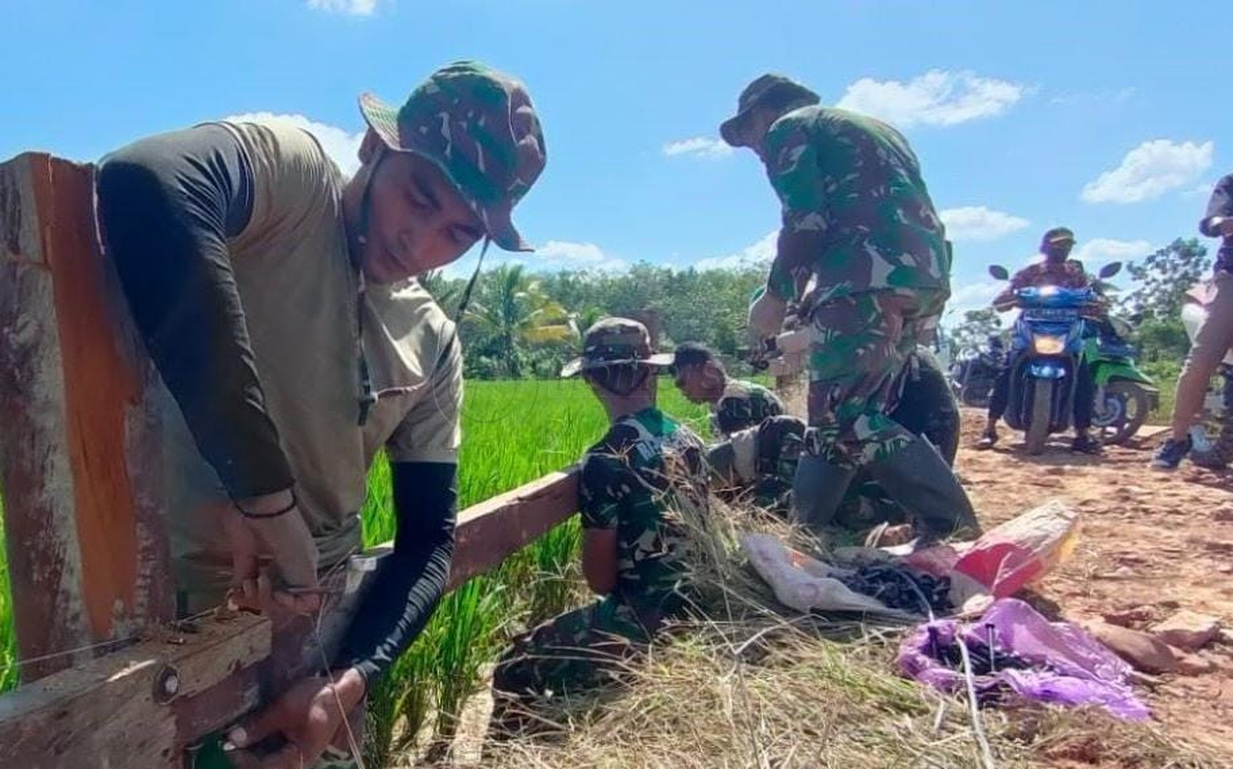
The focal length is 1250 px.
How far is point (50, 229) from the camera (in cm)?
150.0
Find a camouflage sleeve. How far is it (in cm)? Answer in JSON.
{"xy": [796, 203], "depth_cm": 363.8}
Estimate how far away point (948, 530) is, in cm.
335.1
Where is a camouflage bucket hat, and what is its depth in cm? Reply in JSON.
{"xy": [470, 138], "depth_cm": 200.4}
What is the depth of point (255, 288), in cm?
193.5
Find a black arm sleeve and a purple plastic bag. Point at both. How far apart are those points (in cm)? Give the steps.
Black arm sleeve: pixel (195, 291), depth ≈ 153.9 cm
Purple plastic bag: pixel (1033, 645), depth ≈ 235.4 cm
Difference across the image ≈ 143.7 cm
Depth difference = 235.4 − 153.9 = 81.5 cm
Total distance = √(difference across the image² + depth difference²) = √(143.7² + 81.5²) = 165.2 cm
